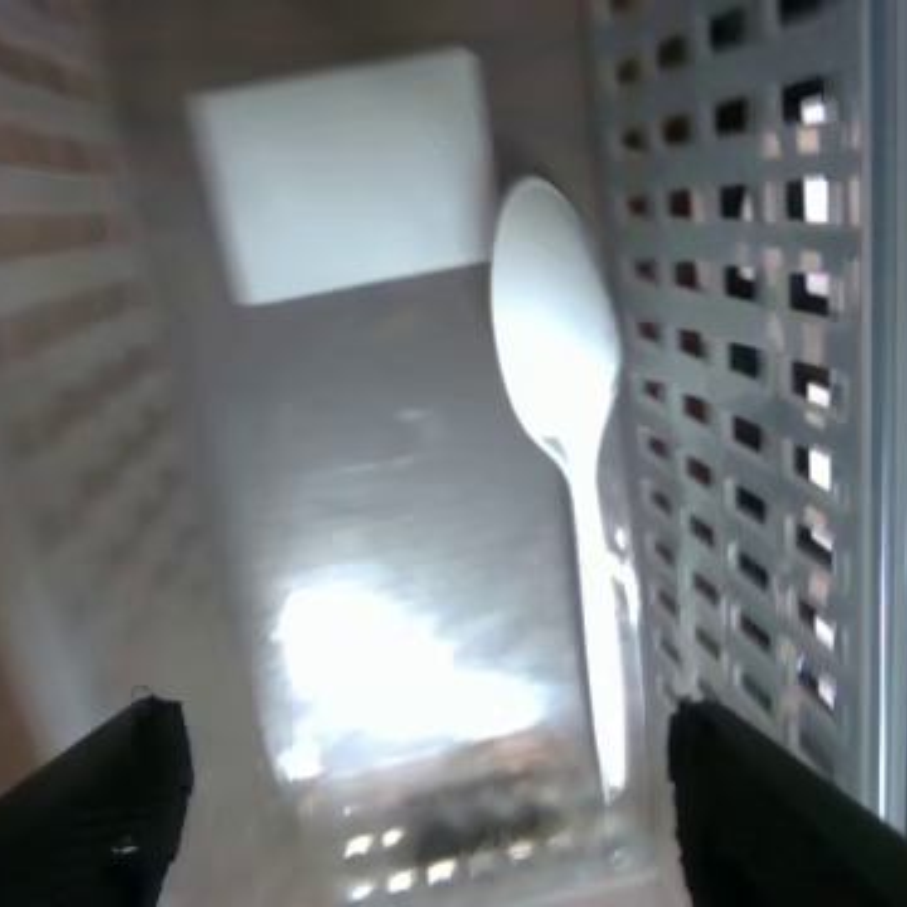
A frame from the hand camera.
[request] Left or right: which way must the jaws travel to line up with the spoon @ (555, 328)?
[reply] right
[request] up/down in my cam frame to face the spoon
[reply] up
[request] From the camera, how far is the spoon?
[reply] about 19.6 cm
